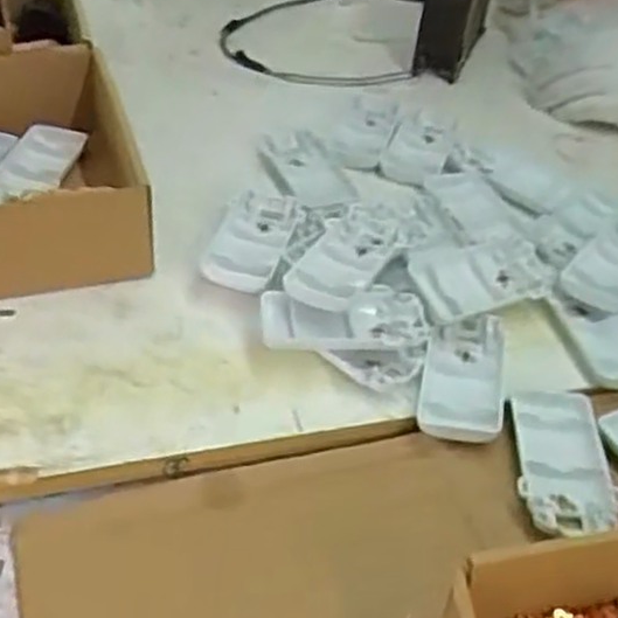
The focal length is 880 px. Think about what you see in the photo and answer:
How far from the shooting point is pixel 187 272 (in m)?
0.570

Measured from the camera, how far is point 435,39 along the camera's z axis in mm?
801

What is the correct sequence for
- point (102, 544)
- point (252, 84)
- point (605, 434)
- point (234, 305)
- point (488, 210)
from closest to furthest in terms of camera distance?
point (102, 544), point (605, 434), point (234, 305), point (488, 210), point (252, 84)

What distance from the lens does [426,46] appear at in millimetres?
808

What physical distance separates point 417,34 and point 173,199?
325 millimetres

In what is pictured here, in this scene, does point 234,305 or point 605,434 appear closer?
point 605,434

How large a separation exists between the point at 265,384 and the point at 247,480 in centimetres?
6.1

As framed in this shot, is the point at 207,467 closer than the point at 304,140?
Yes

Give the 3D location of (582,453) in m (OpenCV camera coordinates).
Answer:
(0.147, 0.078, 0.481)

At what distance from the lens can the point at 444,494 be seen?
473mm

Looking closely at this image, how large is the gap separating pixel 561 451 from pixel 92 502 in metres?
0.254

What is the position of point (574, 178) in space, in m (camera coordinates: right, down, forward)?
(0.201, -0.099, 0.687)

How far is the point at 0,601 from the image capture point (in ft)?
1.376

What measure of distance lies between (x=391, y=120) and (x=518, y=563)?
436 mm

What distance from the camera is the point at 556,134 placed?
2.408ft

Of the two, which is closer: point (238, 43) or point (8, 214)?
point (8, 214)

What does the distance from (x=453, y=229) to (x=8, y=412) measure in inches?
12.43

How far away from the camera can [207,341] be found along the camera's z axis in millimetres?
525

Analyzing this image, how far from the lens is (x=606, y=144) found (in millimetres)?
726

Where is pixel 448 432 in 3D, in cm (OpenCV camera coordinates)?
(7.7, 6.8, 49.0)

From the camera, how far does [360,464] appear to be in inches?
19.10

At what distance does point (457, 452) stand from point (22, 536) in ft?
0.774

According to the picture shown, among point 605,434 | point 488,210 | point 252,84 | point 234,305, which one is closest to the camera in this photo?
point 605,434
